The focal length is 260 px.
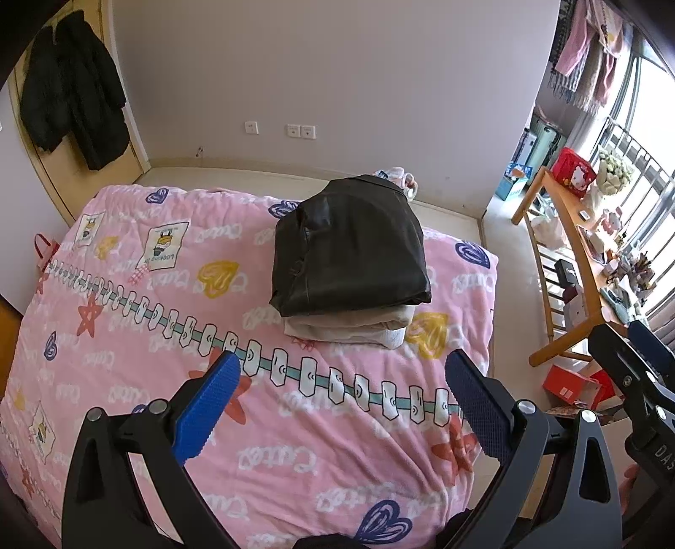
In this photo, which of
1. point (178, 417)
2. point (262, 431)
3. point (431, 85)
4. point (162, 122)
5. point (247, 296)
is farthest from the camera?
point (162, 122)

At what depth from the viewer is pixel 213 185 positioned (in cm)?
157.6

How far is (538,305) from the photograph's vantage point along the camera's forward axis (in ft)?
3.818

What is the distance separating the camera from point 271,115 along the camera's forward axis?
1.294 metres

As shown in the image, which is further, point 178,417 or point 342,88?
point 342,88

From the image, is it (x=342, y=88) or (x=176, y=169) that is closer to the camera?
(x=342, y=88)

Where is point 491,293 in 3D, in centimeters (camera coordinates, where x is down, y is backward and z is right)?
(3.5, -63.9, 42.4)

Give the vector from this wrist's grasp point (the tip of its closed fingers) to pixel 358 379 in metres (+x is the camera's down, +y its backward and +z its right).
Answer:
(0.171, -0.383, 0.039)

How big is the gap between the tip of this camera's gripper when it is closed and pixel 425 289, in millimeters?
328

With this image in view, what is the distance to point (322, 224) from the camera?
20.43 inches

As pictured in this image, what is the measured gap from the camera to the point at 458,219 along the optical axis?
4.907 feet

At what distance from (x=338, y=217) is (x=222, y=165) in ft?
5.276

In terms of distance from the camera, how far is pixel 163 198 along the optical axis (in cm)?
80.2

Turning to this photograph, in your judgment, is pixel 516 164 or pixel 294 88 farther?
pixel 516 164

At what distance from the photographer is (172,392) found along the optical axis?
466 mm

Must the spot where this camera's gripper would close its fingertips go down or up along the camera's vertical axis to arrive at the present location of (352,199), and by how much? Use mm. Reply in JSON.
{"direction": "up", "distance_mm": 210}

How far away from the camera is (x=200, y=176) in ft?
5.383

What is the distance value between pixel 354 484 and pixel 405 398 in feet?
0.702

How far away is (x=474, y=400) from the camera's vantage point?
0.285ft

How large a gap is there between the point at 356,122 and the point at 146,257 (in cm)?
121.1

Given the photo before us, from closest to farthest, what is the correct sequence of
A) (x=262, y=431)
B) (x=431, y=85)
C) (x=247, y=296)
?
(x=262, y=431) → (x=247, y=296) → (x=431, y=85)

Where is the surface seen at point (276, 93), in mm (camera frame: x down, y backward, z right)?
(-1057, -1165, -356)

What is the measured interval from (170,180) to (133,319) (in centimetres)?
160.8

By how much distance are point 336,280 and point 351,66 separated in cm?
119.7

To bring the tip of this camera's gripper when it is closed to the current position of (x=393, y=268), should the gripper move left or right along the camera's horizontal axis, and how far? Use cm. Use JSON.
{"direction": "right", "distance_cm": 9.1}

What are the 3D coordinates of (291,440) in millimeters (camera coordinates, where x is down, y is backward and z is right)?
(320, -445, -97)

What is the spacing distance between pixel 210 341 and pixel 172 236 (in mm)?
407
